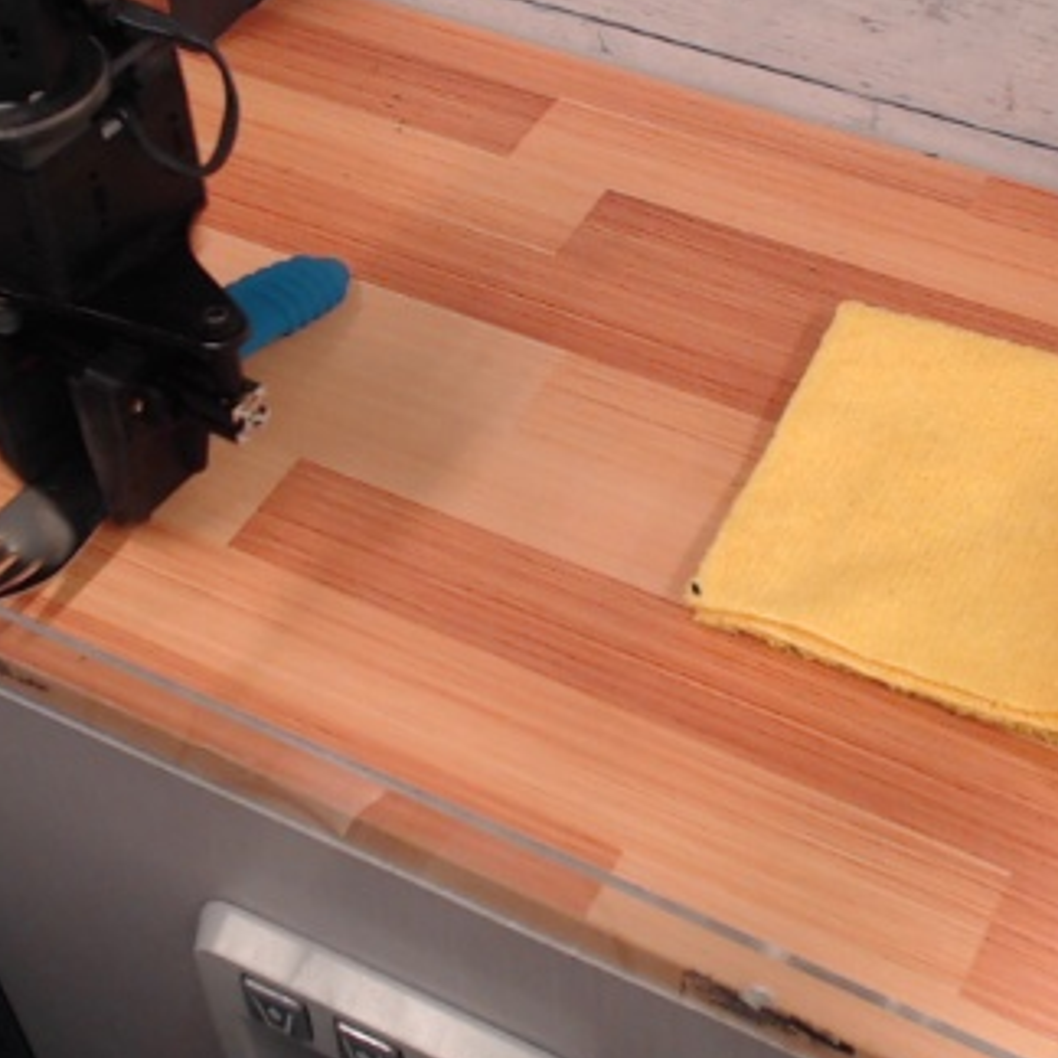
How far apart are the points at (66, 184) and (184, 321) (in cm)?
3.6
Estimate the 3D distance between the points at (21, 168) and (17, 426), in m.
0.09
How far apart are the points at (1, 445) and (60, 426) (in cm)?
1.7
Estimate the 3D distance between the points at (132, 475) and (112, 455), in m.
0.006
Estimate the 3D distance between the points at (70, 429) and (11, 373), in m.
0.03
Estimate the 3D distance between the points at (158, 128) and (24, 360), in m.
0.07
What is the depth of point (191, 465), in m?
0.46
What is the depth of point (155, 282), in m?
0.42
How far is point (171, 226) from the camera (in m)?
0.43
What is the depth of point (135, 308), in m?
0.41
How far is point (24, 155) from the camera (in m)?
0.39
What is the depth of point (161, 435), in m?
0.45
